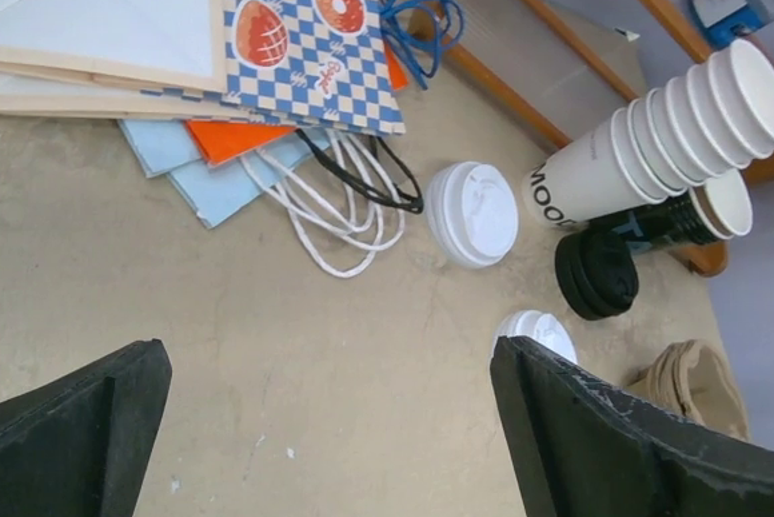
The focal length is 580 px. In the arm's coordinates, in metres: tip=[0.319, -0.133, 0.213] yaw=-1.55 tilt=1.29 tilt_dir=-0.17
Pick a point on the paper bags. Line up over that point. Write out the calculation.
Paper bags: pixel (188, 8)
Where the gripper would land: (131, 424)
Offset right in the image ≈ -0.014 m, ignoring height (the point only appears right of the landing spot because of the viewpoint)
Offset up in the image ≈ 0.244 m
Image right, in the arm's axes = (cos(yaw), sin(yaw)) = (cos(-1.55), sin(-1.55)) = (0.021, -1.000)
Image up, in the arm's axes = (-sin(yaw), cos(yaw)) = (1.000, 0.021)
Move = offset right × image right + offset up × image up = -0.014 × (0.021, -1.000) + 0.244 × (1.000, 0.021) = (0.244, 0.019) m
New position = tip + move = (0.319, -0.133) + (0.244, 0.019) = (0.563, -0.114) m
Length of the move = √(0.244² + 0.019²) = 0.245 m
Lined up already (within 0.02 m)? 0.245 ≥ 0.02, so no
